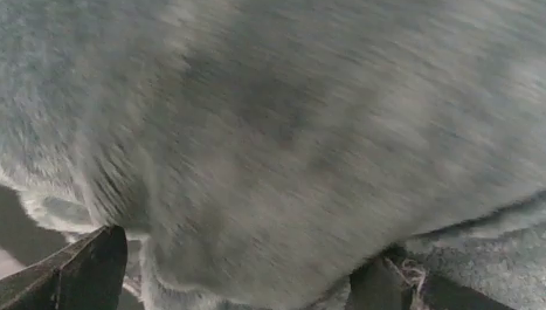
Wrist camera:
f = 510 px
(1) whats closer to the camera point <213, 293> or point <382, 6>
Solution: point <382, 6>
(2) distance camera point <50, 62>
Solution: 4.9 inches
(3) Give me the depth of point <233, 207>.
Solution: 4.8 inches
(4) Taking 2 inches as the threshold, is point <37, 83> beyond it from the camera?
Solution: yep
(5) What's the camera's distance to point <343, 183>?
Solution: 4.4 inches
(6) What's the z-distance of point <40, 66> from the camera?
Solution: 4.9 inches
